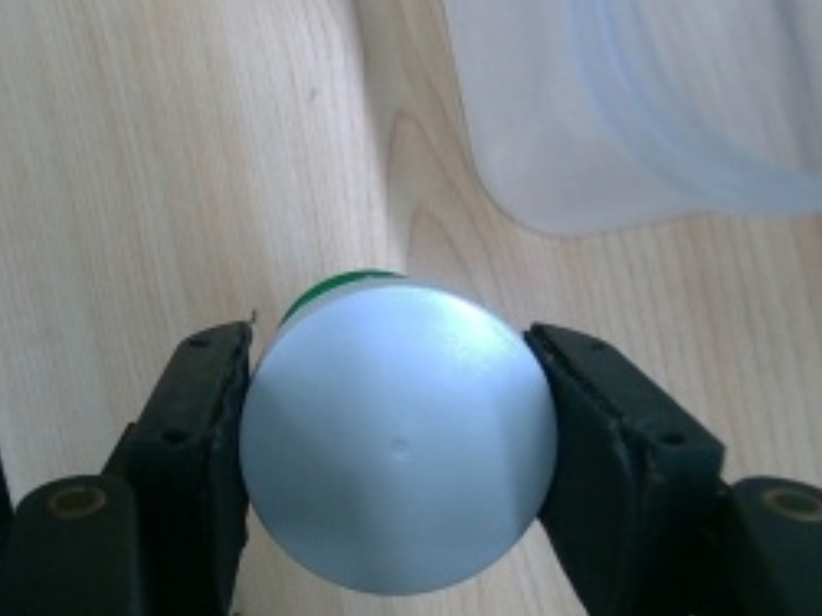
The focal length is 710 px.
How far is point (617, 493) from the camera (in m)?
0.07
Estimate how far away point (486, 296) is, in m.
0.21
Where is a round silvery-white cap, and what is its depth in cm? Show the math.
Location: (397, 421)
Endpoints: (243, 437), (555, 437)
Size in pixels = 555 - 243 = 312 px
Real size: about 3.9 cm
Depth = focal length * real size / size in pixels = 710 * 3.9 / 312 = 8.9 cm
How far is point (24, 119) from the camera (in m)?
0.20
